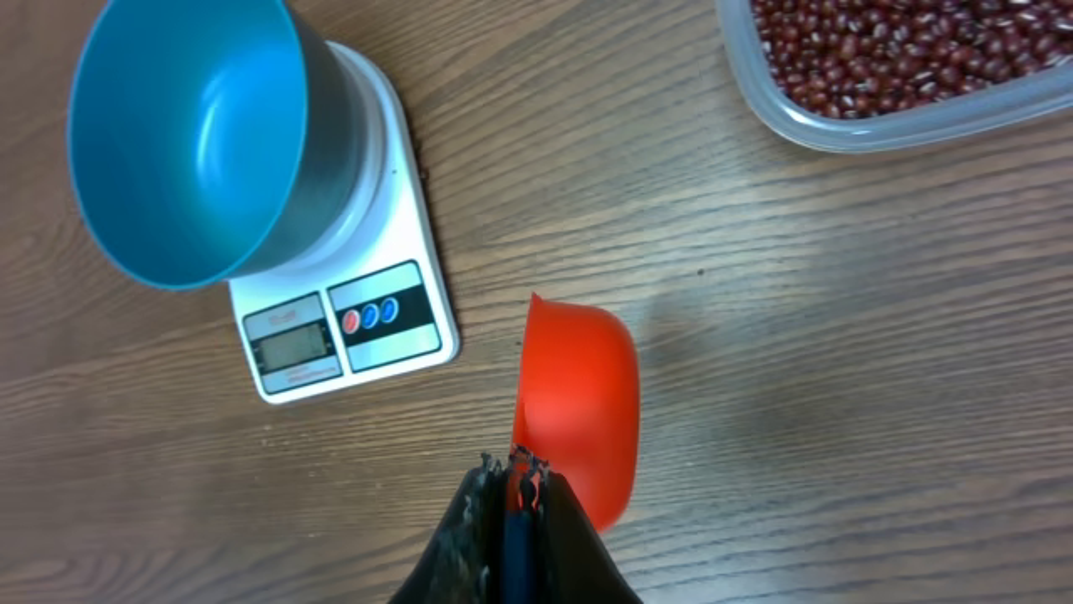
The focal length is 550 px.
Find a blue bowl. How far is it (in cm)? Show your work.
Position in the image: (213, 128)
Edges: (69, 144), (357, 144)
Apparent size = 357 − 69 = 288 px
Real size ≈ 16.2 cm
Depth = focal length × real size ÷ apparent size = 550 × 16.2 ÷ 288 = 30.9 cm
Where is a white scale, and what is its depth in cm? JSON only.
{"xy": [344, 319], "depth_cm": 33.5}
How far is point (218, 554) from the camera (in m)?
0.399
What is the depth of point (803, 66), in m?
0.229
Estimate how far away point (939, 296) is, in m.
0.244
